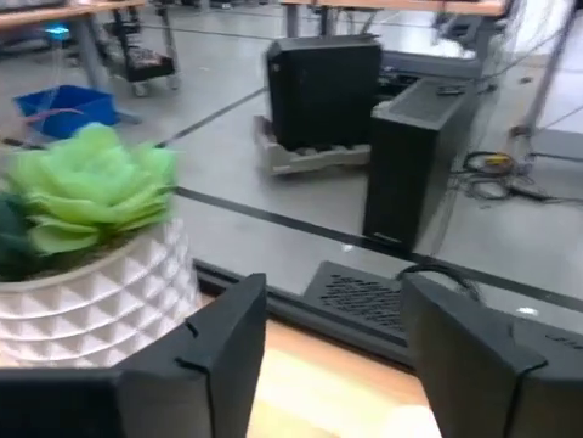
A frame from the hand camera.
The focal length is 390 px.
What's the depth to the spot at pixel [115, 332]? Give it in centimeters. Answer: From where the picture was taken, the spot at pixel [115, 332] is about 22.5 centimeters away.
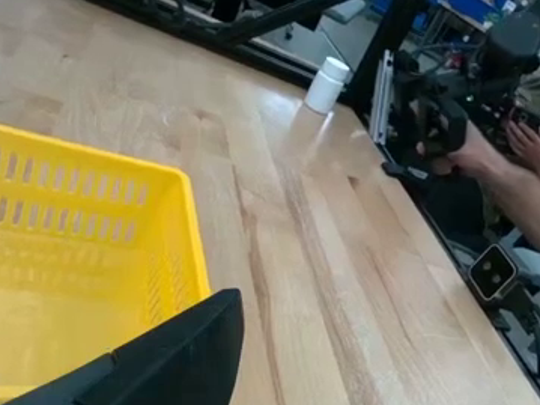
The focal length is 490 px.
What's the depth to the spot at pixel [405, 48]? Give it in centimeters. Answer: From where the picture was taken, the spot at pixel [405, 48] is about 71.2 centimeters away.
